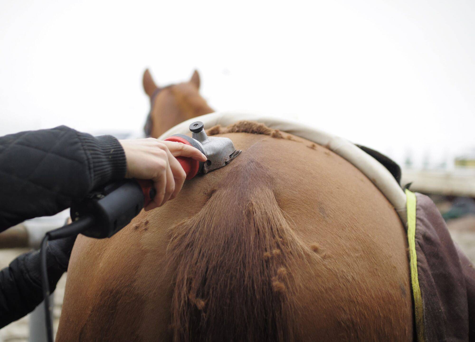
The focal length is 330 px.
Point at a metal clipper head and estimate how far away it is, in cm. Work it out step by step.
Location: (213, 147)
Edges: (191, 124), (227, 163)
Span in pixels = √((227 − 191)² + (163 − 124)²) = 53 px
Physical span ≈ 9.2 cm
Distance = focal length × physical span / span in pixels = 330 × 9.2 / 53 = 57.3 cm
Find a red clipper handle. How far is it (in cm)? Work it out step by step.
Location: (182, 161)
Edges: (143, 196), (191, 145)
Span in pixels = √((191 − 143)² + (196 − 145)²) = 70 px
Physical span ≈ 10.9 cm
Distance = focal length × physical span / span in pixels = 330 × 10.9 / 70 = 51.4 cm
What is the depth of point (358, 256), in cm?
50.9
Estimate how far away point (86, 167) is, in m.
0.384
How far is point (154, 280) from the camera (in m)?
0.482
